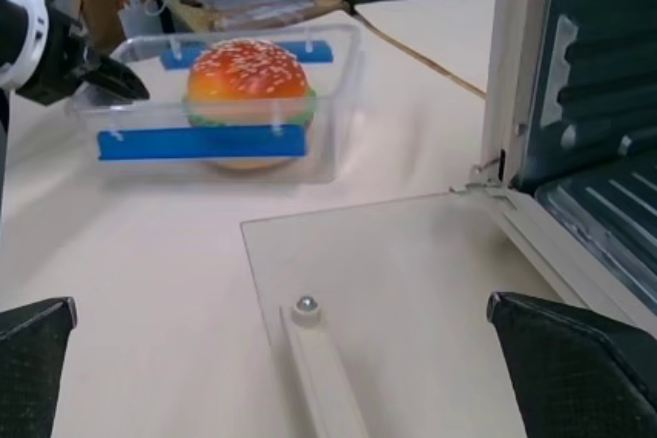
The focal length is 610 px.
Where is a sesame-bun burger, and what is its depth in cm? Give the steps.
Location: (238, 71)
Edges: (189, 81), (308, 84)
Apparent size = sqrt((308 - 189)**2 + (84 - 81)**2) = 119 px
True size ~ 8.4 cm
Distance = focal length * true size / apparent size = 610 * 8.4 / 119 = 43.1 cm
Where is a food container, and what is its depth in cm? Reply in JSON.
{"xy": [146, 140], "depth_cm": 41.6}
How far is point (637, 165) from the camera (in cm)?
31.4
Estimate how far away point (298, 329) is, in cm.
27.9
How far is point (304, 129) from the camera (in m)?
0.409
